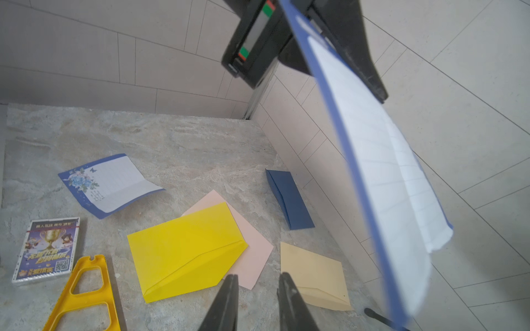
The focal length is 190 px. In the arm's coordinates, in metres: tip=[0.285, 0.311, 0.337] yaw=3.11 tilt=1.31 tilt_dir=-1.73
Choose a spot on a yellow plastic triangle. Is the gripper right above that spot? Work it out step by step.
Yellow plastic triangle: pixel (70, 301)
Where the gripper would land: below the image
Offset right in the image ~ -0.152 m
Offset up in the image ~ 0.043 m
Image right, in the arm's axes = (cos(yaw), sin(yaw)) = (cos(3.11), sin(3.11)) = (-1.000, 0.032)
Image up, in the arm's axes = (-sin(yaw), cos(yaw)) = (-0.032, -1.000)
Move = offset right * image right + offset up * image up = -0.152 * (-1.000, 0.032) + 0.043 * (-0.032, -1.000) = (0.151, -0.048) m
Target = tip + move = (0.285, 0.311) + (0.151, -0.048) = (0.436, 0.263) m
Length of the move = sqrt(0.151**2 + (-0.048)**2) = 0.158 m
Lined up (within 0.02 m)? 0.158 >= 0.02, so no
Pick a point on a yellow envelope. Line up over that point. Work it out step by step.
Yellow envelope: pixel (186, 251)
Where the gripper would land: below the image
Offset right in the image ~ -0.012 m
Offset up in the image ~ 0.150 m
Image right, in the arm's axes = (cos(yaw), sin(yaw)) = (cos(3.11), sin(3.11)) = (-1.000, 0.032)
Image up, in the arm's axes = (-sin(yaw), cos(yaw)) = (-0.032, -1.000)
Move = offset right * image right + offset up * image up = -0.012 * (-1.000, 0.032) + 0.150 * (-0.032, -1.000) = (0.007, -0.150) m
Target = tip + move = (0.285, 0.311) + (0.007, -0.150) = (0.292, 0.161) m
Length of the move = sqrt(0.007**2 + (-0.150)**2) = 0.150 m
Already lined up (within 0.02 m)? 0.150 >= 0.02, so no
